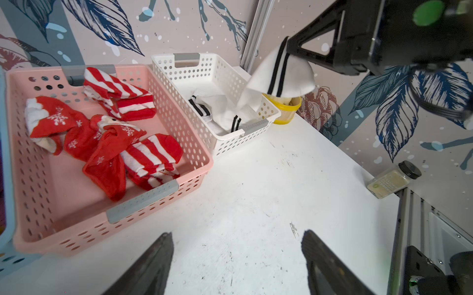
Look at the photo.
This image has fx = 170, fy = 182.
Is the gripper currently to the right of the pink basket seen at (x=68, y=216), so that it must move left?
yes
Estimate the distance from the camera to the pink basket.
23.1 centimeters.
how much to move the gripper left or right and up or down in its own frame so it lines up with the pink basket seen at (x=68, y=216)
23.3 centimeters to the left, 10.1 centimeters down.
